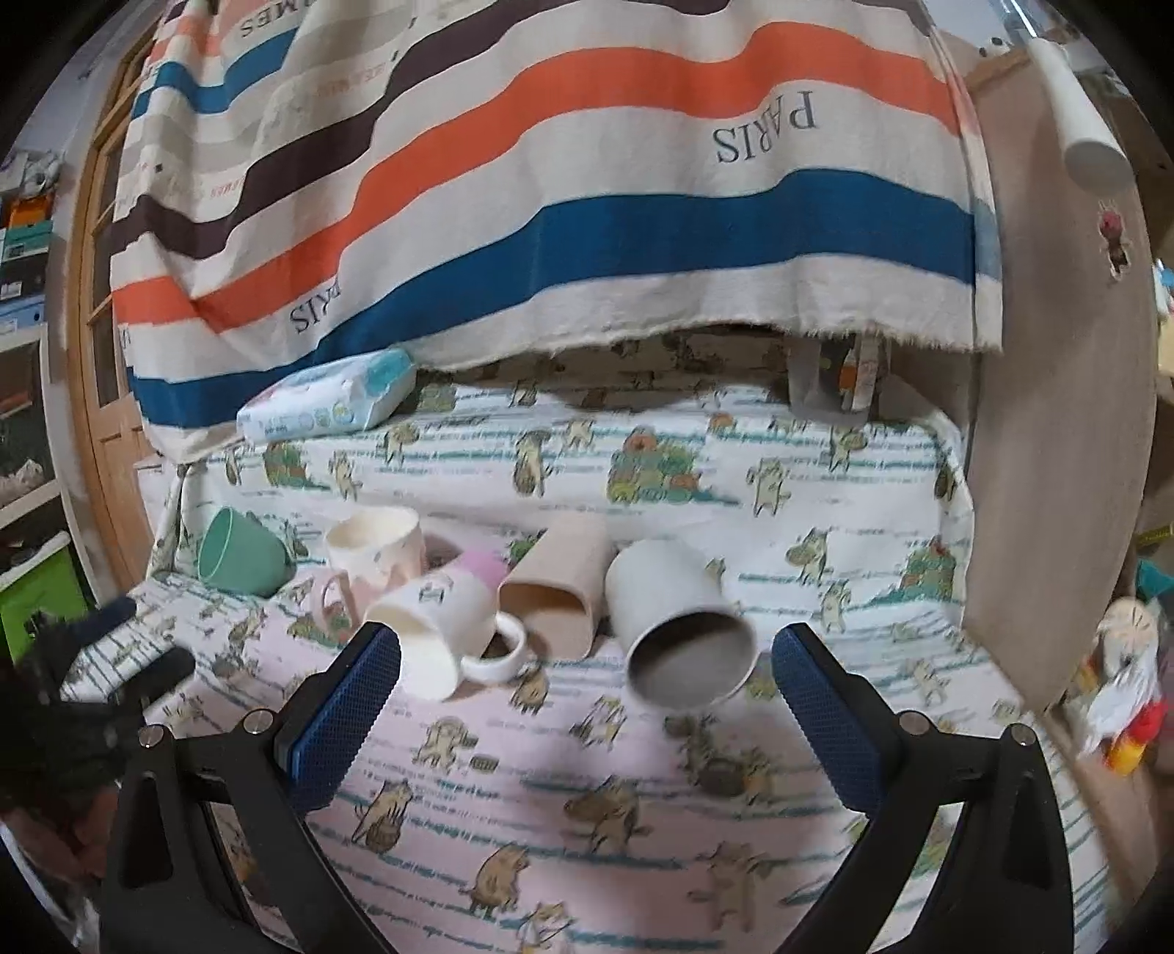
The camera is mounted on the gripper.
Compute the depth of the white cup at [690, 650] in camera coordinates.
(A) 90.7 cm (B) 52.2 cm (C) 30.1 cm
C
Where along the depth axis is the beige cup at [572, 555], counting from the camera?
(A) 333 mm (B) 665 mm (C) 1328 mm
A
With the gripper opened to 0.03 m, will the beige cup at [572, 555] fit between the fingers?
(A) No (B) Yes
A
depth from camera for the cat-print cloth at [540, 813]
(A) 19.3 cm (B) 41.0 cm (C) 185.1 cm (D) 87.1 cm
A
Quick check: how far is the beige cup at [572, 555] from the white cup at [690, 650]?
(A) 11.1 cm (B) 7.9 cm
A
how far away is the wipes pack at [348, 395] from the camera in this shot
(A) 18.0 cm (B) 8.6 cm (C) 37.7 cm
C
